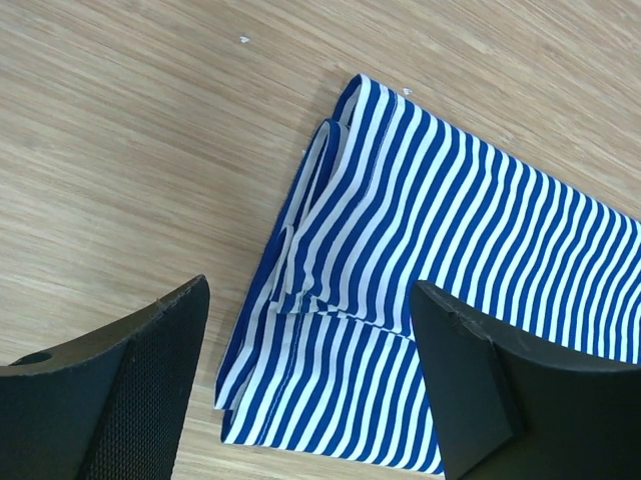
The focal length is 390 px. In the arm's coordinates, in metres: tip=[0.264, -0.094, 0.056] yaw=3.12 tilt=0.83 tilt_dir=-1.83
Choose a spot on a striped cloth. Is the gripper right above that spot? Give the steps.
Striped cloth: pixel (402, 199)
Spot straight below the gripper: (296, 277)
Gap right in the image: about 0.053 m
Gap up in the image: about 0.035 m
Image right, in the arm's axes = (cos(yaw), sin(yaw)) = (cos(3.12), sin(3.12)) = (-1.000, 0.022)
Image up, in the arm's axes = (-sin(yaw), cos(yaw)) = (-0.022, -1.000)
Move = gap right * image right + gap up * image up = 0.053 * (-1.000, 0.022) + 0.035 * (-0.022, -1.000) = (-0.054, -0.034) m
New position = tip + move = (0.264, -0.094) + (-0.054, -0.034) = (0.210, -0.128) m
Length of the move = sqrt((-0.054)^2 + (-0.034)^2) = 0.064 m
Lined up (within 0.02 m)? 0.064 >= 0.02, so no
